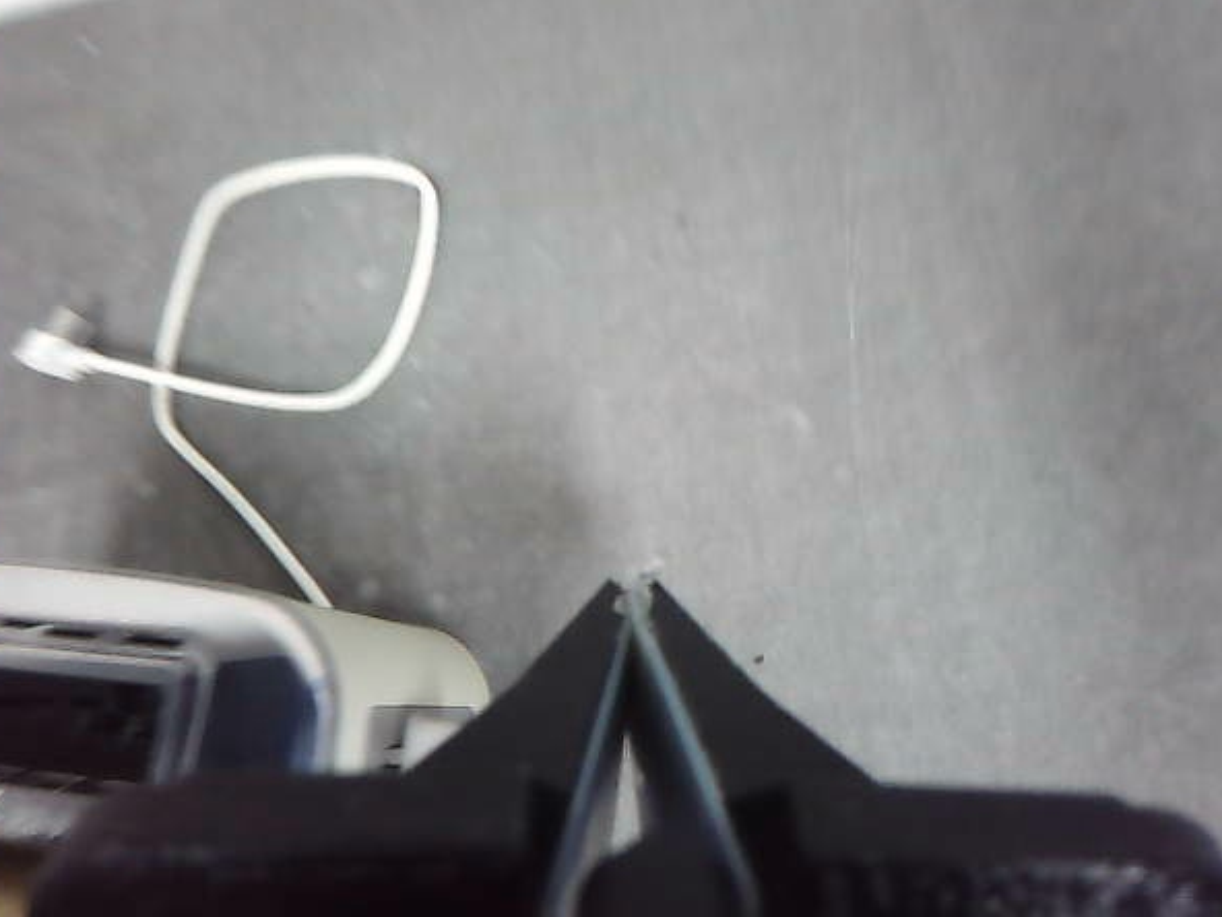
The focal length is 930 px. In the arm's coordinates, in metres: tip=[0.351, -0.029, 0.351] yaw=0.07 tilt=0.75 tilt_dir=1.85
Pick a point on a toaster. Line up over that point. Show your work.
Toaster: pixel (201, 678)
Spot straight below the gripper: (769, 721)
Gap right in the image ≈ -0.176 m
Gap up in the image ≈ 0.003 m
Image right, in the arm's axes = (cos(yaw), sin(yaw)) = (cos(0.07), sin(0.07)) = (0.998, 0.070)
Image up, in the arm's axes = (-sin(yaw), cos(yaw)) = (-0.070, 0.998)
Move = gap right × image right + gap up × image up = -0.176 × (0.998, 0.070) + 0.003 × (-0.070, 0.998) = (-0.176, -0.009) m
Goal = tip + move = (0.351, -0.029) + (-0.176, -0.009) = (0.175, -0.038) m
Distance to move = √((-0.176)² + (-0.009)²) = 0.176 m
Lined up to begin with (within 0.02 m)? 0.176 ≥ 0.02, so no
